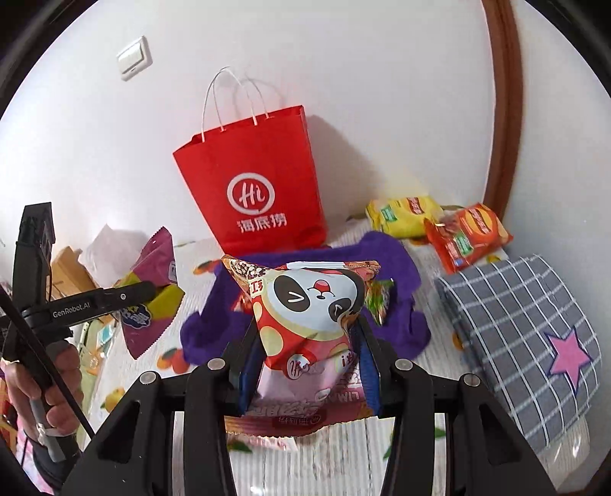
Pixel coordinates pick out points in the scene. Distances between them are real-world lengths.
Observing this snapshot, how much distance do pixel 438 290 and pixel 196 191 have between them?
45.6 cm

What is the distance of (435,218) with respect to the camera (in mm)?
441

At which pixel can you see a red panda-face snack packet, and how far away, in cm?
[309, 305], 8.4 cm

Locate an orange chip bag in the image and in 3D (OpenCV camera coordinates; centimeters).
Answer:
[466,236], at (29.0, -4.4, 36.4)

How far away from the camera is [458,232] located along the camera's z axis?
36.9 centimetres

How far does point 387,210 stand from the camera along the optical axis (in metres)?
0.457

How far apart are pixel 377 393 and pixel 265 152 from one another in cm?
35.9

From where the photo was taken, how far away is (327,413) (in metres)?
0.079

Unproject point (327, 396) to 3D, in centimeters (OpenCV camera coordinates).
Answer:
(0.6, 5.1, 7.7)

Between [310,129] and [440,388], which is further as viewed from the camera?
[310,129]

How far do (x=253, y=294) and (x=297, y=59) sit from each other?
0.448 m

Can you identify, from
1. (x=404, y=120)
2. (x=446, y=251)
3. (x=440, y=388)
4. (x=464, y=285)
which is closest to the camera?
(x=440, y=388)

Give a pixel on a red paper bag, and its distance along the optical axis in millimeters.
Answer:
(255, 195), 393 millimeters

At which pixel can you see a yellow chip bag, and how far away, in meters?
[404,214], 0.452 meters

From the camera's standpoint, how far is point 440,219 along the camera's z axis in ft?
1.307

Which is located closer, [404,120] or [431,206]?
[404,120]

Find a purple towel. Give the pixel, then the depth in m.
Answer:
[397,267], 0.363 m

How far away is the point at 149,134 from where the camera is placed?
0.387m

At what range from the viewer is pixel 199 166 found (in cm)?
34.6

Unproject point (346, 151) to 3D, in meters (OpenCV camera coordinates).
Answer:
(0.078, -0.230, 0.458)

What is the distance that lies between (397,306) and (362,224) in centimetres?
26.1

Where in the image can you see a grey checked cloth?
(523, 331)

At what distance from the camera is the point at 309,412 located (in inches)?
2.98
